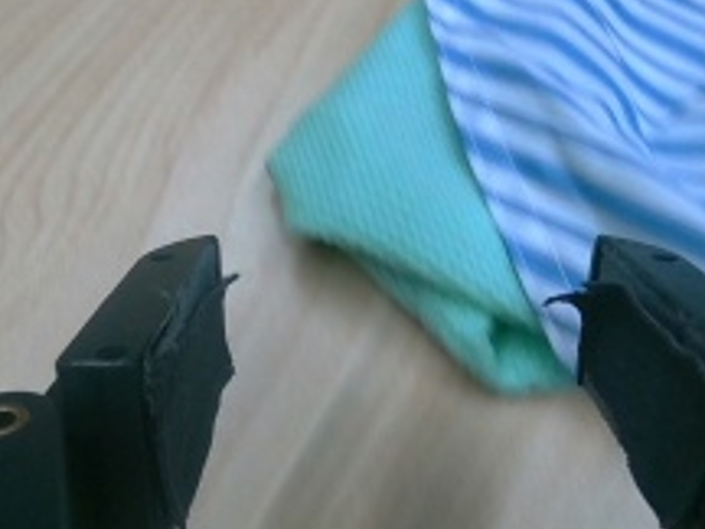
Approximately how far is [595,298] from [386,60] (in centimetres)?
8.4

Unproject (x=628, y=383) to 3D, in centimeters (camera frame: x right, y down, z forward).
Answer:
(3.5, 1.5, 8.9)

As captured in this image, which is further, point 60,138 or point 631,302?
point 60,138

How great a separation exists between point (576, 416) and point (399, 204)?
0.175 feet

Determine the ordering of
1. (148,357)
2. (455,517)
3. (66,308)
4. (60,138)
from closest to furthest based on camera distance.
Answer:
(148,357)
(455,517)
(66,308)
(60,138)

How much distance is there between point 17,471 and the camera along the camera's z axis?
65 mm

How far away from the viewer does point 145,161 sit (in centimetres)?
16.2

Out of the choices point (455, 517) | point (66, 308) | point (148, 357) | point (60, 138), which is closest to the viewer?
point (148, 357)

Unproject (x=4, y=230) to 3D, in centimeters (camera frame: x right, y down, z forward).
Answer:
(-7.4, -0.7, 15.2)

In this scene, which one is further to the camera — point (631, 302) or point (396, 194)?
point (396, 194)

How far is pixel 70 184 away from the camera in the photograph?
159 mm

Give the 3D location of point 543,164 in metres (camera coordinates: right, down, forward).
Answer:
(0.038, -0.020, 0.143)

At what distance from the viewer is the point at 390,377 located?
136 millimetres

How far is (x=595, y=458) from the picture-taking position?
0.422ft

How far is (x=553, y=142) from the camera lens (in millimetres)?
144

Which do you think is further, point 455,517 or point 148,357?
point 455,517

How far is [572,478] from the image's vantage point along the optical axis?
12.7 cm

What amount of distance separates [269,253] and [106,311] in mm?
66

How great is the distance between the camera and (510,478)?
0.126m

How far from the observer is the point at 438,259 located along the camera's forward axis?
0.137 meters

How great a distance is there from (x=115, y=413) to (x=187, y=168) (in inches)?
3.74

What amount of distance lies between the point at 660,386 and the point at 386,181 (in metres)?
0.077
